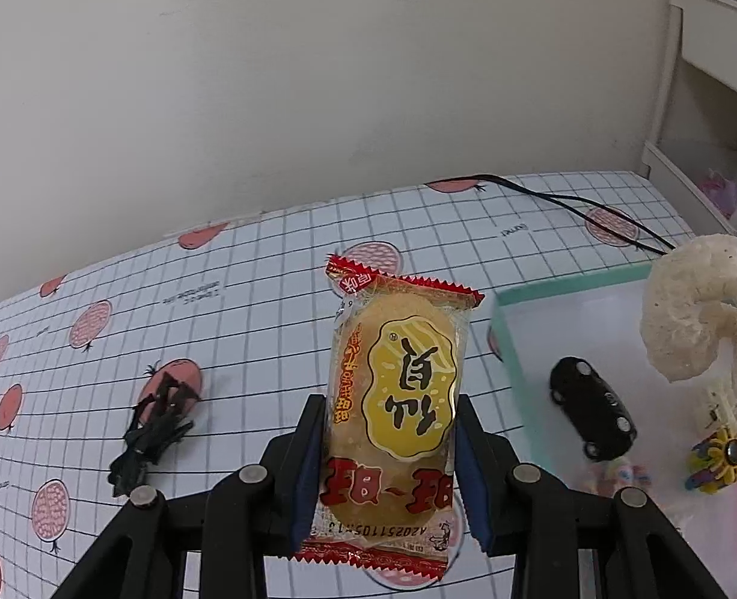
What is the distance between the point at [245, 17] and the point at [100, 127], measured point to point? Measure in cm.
22.2 cm
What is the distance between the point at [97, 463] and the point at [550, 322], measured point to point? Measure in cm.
39.5 cm
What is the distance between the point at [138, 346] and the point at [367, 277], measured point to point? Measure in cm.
30.1 cm
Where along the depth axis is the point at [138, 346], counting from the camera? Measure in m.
0.311 m
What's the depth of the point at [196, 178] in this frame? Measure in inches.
16.3 in
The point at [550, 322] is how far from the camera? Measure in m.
0.260 m
